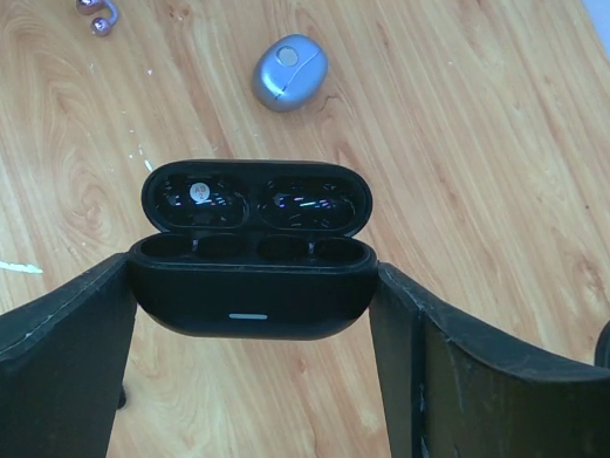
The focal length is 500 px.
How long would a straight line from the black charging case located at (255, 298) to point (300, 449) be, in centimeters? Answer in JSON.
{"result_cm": 26.0}
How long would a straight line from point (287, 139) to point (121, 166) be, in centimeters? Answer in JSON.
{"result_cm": 12.6}
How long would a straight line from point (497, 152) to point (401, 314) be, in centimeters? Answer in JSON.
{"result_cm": 39.0}
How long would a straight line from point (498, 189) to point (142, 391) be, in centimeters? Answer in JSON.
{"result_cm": 33.7}
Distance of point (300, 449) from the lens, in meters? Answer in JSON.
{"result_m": 0.350}
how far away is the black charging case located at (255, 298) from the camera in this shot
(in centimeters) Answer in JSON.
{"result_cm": 12.8}
